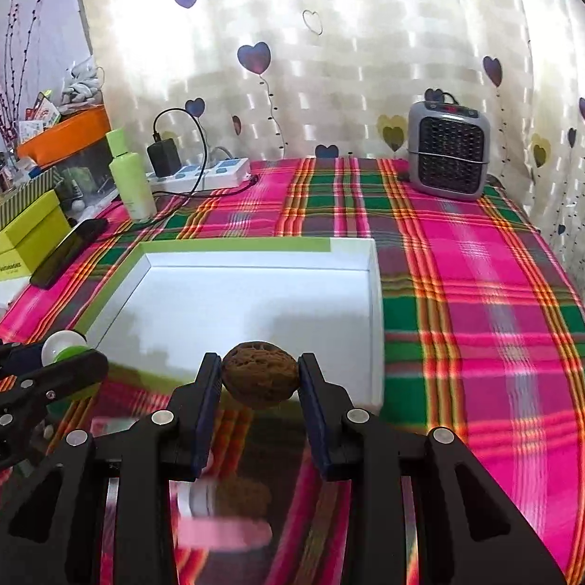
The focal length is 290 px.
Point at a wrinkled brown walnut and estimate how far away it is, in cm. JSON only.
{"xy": [261, 376], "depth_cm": 10.5}
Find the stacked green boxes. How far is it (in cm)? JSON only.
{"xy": [19, 246], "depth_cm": 36.5}
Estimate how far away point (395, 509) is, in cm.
4.3
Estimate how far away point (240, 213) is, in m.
0.368
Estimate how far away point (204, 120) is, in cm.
54.1
